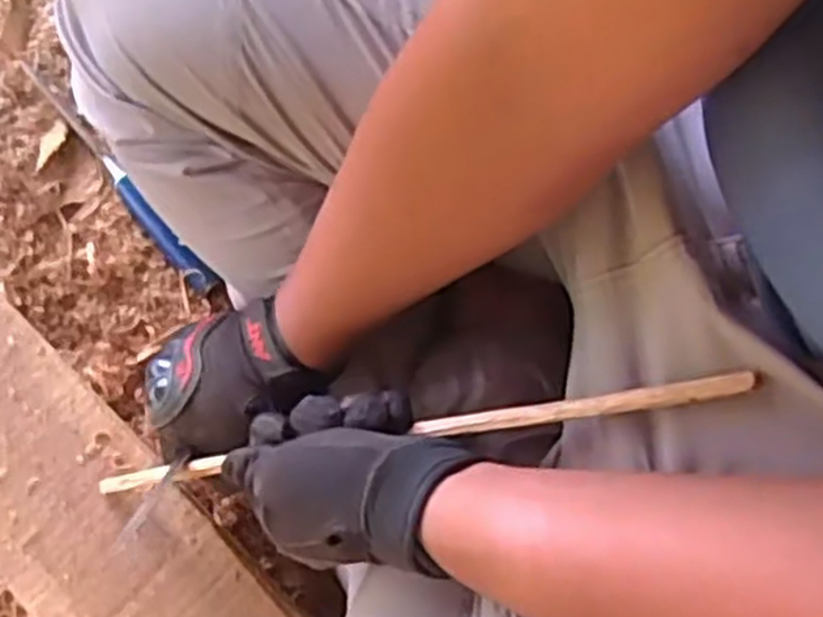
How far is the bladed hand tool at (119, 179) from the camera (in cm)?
68.1
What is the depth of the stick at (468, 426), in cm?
47.5
